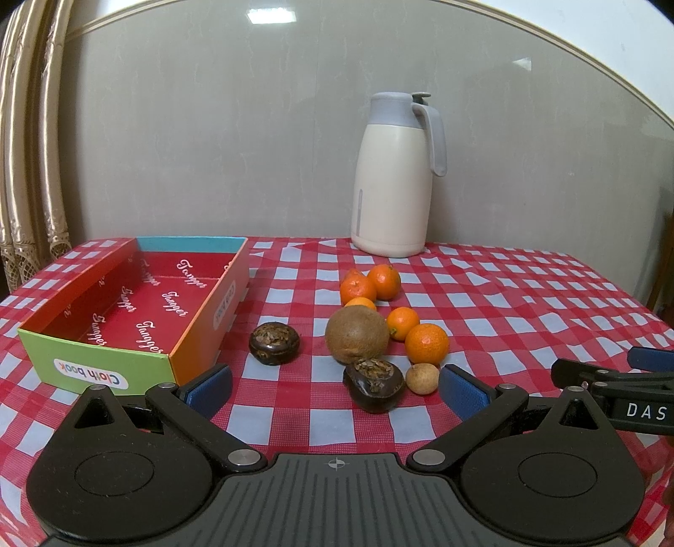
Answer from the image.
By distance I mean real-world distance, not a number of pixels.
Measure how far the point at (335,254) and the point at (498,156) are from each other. About 407mm.
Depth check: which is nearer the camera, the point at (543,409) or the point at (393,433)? The point at (543,409).
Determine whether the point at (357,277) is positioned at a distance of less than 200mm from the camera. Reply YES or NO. NO.
